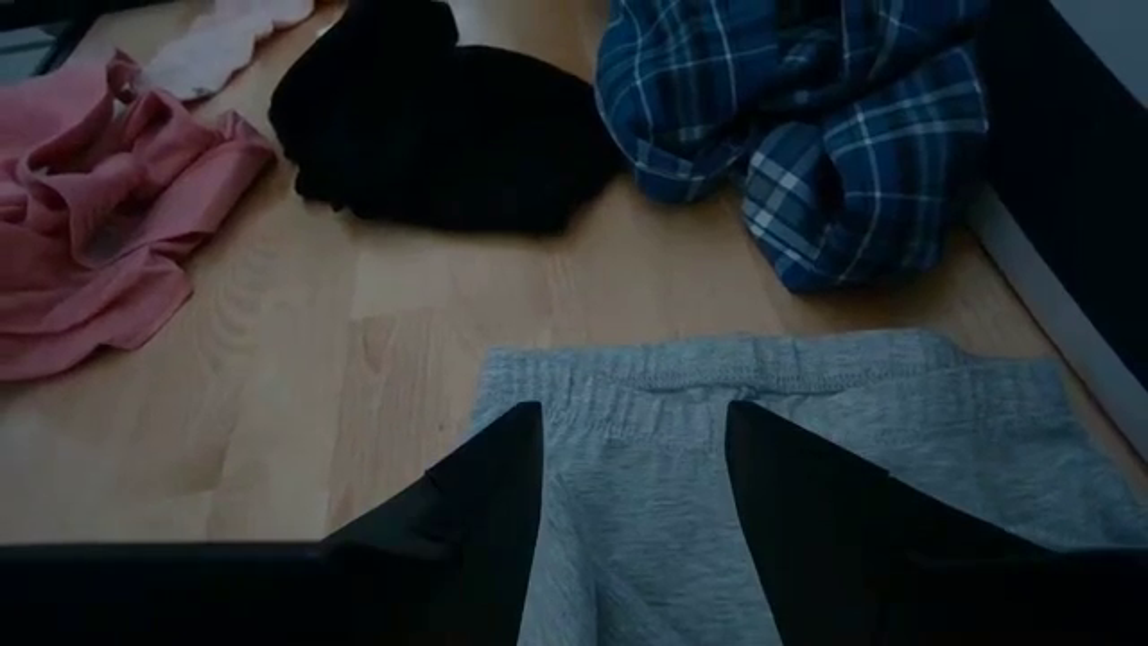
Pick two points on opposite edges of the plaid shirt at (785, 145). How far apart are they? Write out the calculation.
Real size: about 13.4 cm
Endpoints: (619, 145), (982, 145)
Apparent size = 982 - 619 = 363 px
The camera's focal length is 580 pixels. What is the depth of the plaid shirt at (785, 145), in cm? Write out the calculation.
Distance from the camera = focal length * real size / apparent size = 580 * 13.4 / 363 = 21.4 cm
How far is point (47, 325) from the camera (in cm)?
24.4
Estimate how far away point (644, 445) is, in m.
0.200
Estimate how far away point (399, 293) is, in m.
0.254
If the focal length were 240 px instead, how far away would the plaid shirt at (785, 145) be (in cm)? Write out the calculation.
Distance from the camera = focal length * real size / apparent size = 240 * 13.4 / 363 = 8.9 cm
